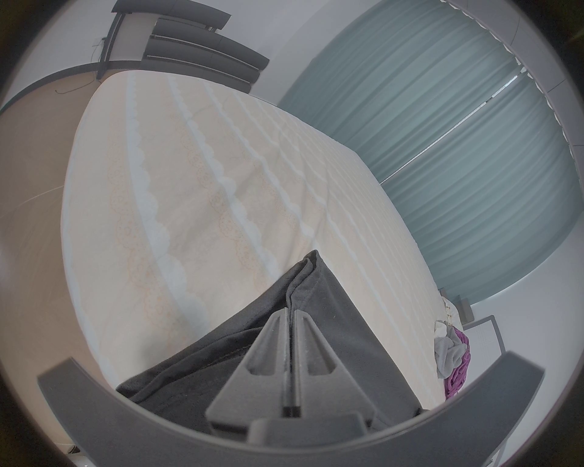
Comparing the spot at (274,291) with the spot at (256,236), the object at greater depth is the spot at (256,236).
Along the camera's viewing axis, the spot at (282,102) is 172.3 cm out.
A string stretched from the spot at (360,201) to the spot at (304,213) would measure 29.5 cm.
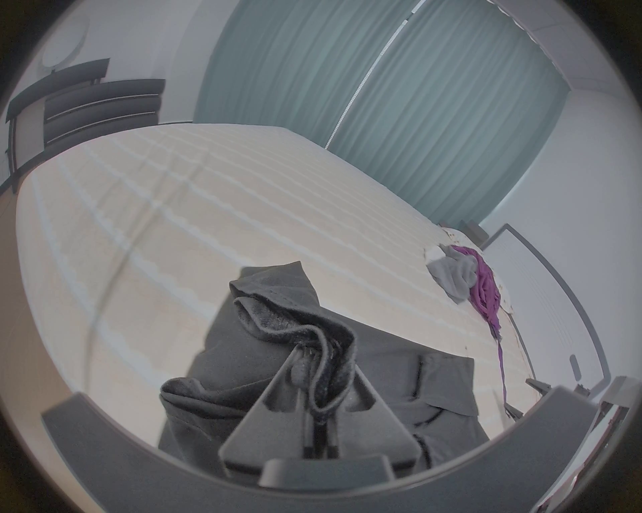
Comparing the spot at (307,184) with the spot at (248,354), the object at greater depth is the spot at (307,184).
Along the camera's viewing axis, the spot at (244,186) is 31.8 cm out.
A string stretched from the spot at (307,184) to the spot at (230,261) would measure 35.0 cm.
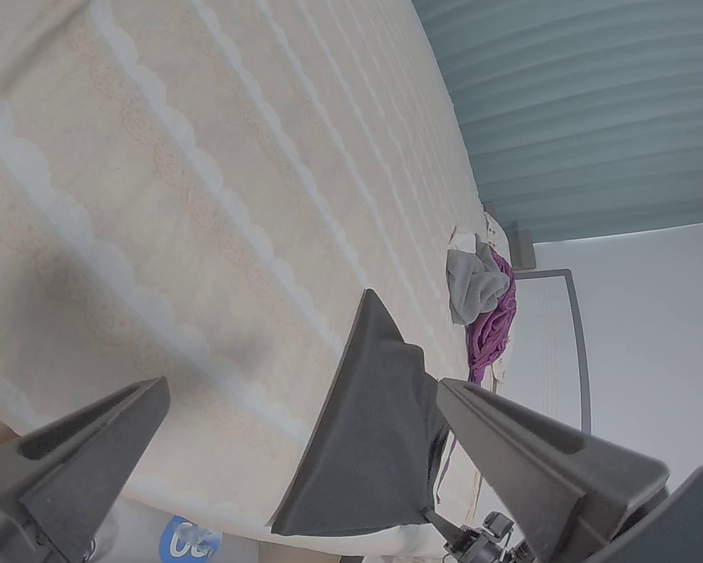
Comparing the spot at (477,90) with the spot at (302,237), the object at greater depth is the spot at (477,90).
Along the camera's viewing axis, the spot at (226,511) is 14.8 cm out.
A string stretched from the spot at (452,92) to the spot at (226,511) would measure 177.0 cm.
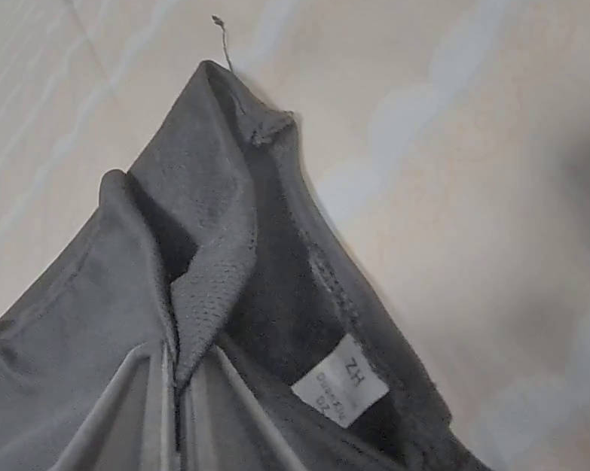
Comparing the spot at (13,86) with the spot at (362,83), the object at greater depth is the spot at (13,86).
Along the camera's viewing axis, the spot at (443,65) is 11.0 cm out.
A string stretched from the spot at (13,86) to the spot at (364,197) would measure 35.6 cm.
